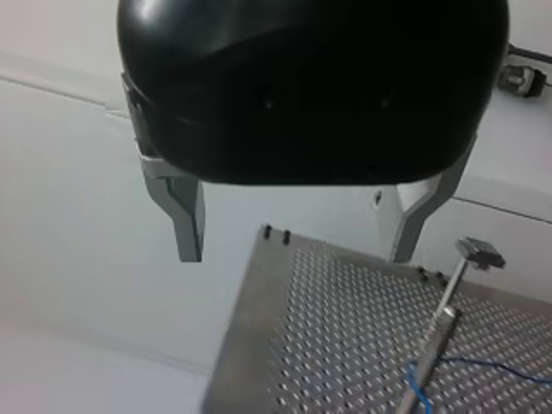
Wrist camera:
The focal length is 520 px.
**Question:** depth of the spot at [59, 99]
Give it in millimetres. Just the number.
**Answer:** 1247

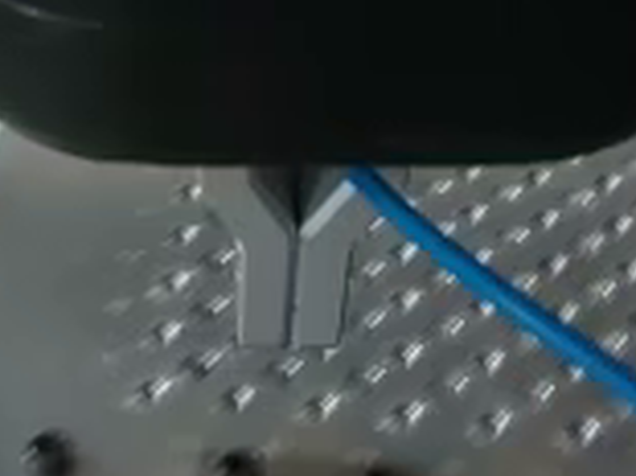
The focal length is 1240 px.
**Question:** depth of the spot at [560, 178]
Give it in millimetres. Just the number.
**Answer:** 373

